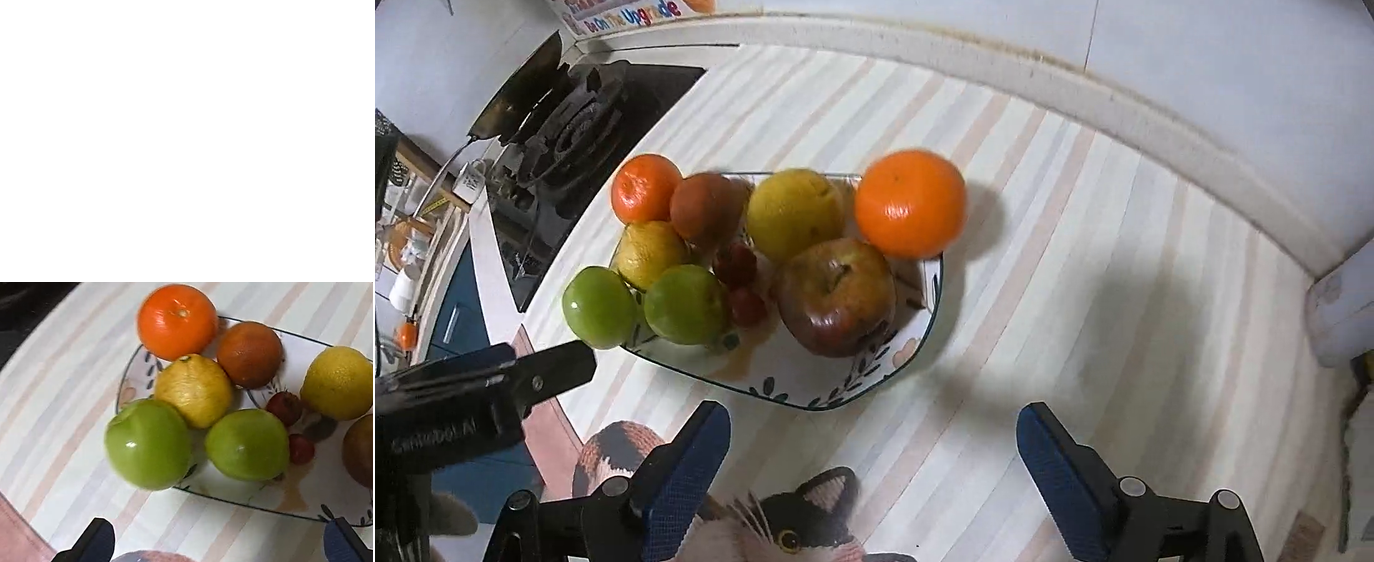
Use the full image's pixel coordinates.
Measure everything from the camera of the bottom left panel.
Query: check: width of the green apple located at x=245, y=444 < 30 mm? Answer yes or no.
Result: no
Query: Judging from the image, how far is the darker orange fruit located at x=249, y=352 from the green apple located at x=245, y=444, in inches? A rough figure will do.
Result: 3
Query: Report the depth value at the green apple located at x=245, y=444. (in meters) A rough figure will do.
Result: 0.19
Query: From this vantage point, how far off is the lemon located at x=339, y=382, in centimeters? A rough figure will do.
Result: 20
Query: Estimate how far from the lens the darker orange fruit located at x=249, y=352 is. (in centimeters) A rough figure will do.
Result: 21
